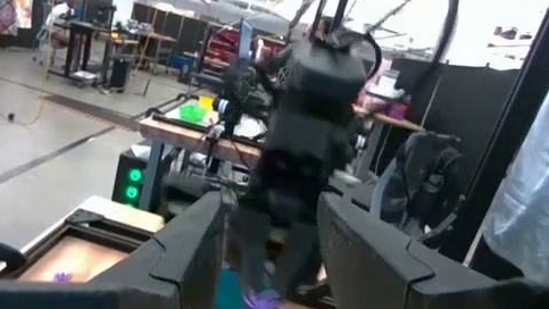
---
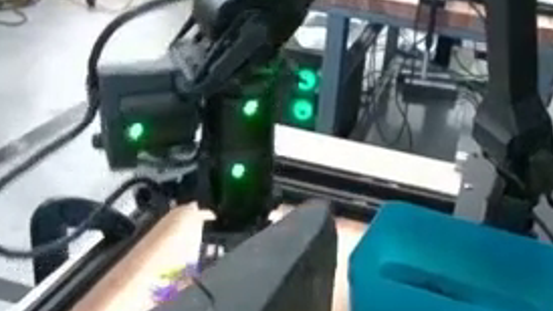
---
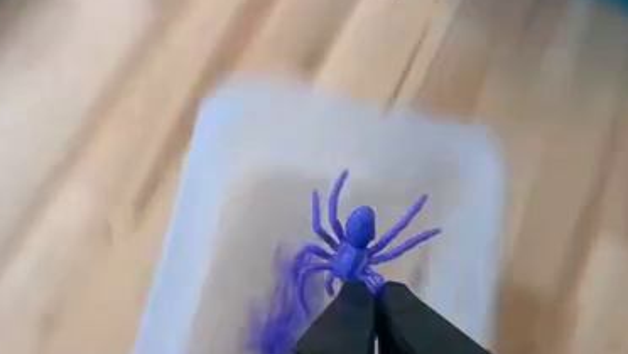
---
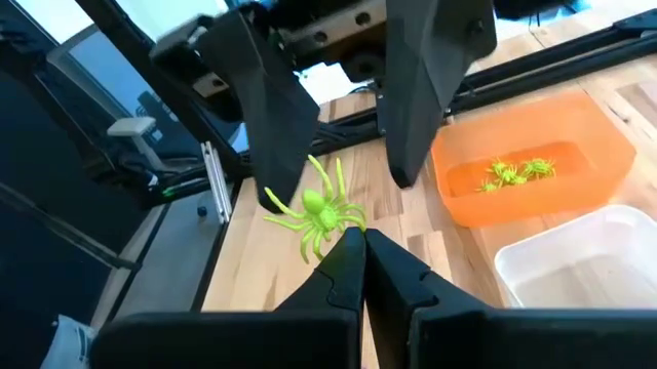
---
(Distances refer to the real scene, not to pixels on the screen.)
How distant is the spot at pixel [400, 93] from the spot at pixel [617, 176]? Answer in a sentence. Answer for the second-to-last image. Going straight from the spot at pixel [617, 176] to the spot at pixel [400, 93] covers 0.4 feet.
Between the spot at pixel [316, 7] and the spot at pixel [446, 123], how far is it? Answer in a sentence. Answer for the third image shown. The real-world distance between the spot at pixel [446, 123] and the spot at pixel [316, 7] is approximately 0.4 feet.
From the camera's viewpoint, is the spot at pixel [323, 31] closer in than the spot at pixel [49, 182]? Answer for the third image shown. no
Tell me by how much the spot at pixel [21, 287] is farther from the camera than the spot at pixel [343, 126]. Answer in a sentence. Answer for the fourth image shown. Depth-wise, the spot at pixel [21, 287] exceeds the spot at pixel [343, 126] by 3.5 feet.
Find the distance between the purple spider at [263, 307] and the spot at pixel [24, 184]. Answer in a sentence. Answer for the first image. The distance of the purple spider at [263, 307] from the spot at pixel [24, 184] is about 9.3 feet.
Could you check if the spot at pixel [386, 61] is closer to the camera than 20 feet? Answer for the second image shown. yes
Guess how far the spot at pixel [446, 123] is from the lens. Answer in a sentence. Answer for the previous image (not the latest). The spot at pixel [446, 123] has a depth from the camera of 1.0 feet.
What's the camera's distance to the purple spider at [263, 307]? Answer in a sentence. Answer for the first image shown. The estimated depth of the purple spider at [263, 307] from the camera is 0.7 feet.
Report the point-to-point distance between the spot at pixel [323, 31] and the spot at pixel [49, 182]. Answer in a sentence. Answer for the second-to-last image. Measured in 3D, the distance from the spot at pixel [323, 31] to the spot at pixel [49, 182] is 0.6 feet.
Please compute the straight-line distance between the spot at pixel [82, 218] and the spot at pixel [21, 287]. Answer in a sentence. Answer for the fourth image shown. Measured point to point, the spot at pixel [82, 218] and the spot at pixel [21, 287] are 1.5 feet apart.
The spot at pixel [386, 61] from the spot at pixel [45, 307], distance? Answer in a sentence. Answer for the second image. distance from the spot at pixel [386, 61] to the spot at pixel [45, 307] is roughly 7.7 feet
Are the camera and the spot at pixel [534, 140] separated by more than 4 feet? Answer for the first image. yes
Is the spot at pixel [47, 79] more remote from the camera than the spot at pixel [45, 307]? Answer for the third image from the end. yes
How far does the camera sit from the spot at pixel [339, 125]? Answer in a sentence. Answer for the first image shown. Looking through the camera, the spot at pixel [339, 125] is about 0.9 feet away.
